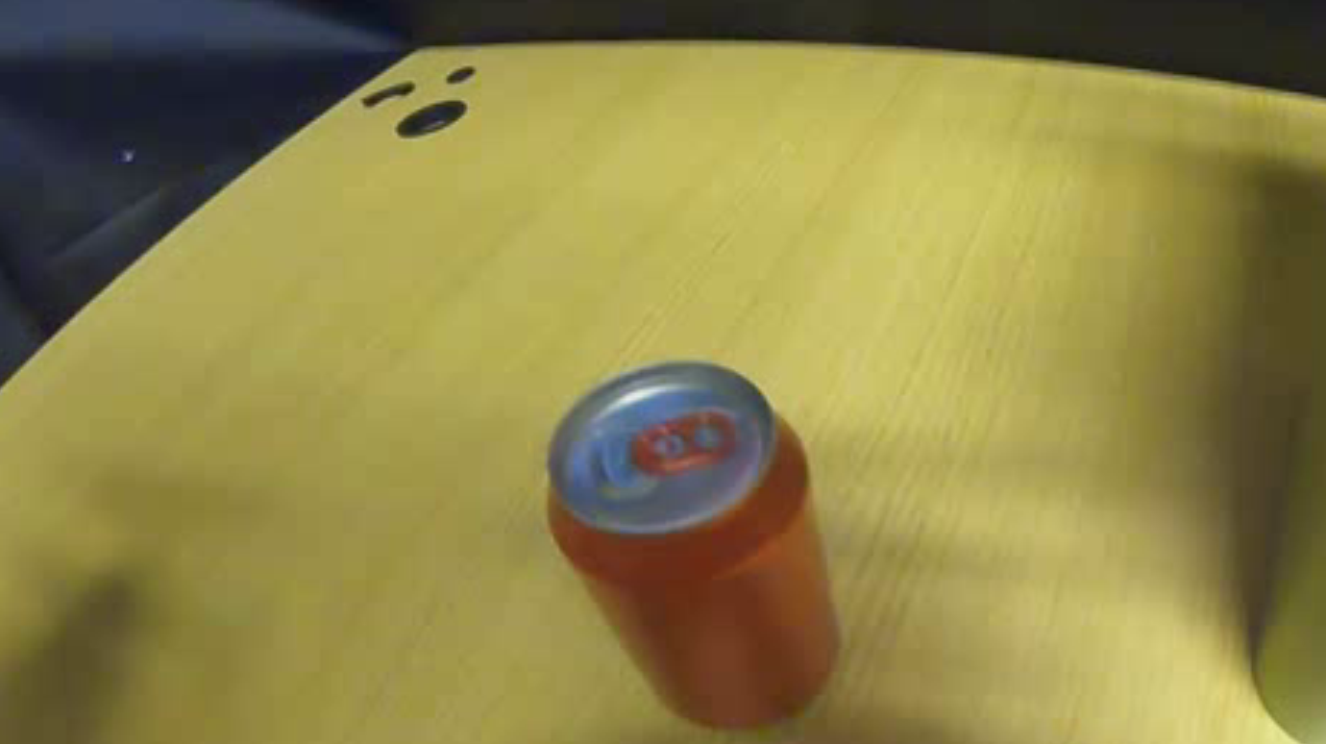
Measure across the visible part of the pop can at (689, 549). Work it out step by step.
Real size ≈ 5.5 cm
Opposite edges: (577, 571), (817, 525)
Size in the image = √((817 - 577)² + (571 - 525)²) = 244 px
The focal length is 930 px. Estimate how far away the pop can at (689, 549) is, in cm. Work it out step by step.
Distance from the camera = focal length × real size / size in the image = 930 × 5.5 / 244 = 21.0 cm
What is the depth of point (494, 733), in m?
0.279
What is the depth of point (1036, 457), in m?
0.329
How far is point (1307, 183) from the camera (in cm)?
42.9
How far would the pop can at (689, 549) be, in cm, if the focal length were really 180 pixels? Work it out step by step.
Distance from the camera = focal length × real size / size in the image = 180 × 5.5 / 244 = 4.1 cm
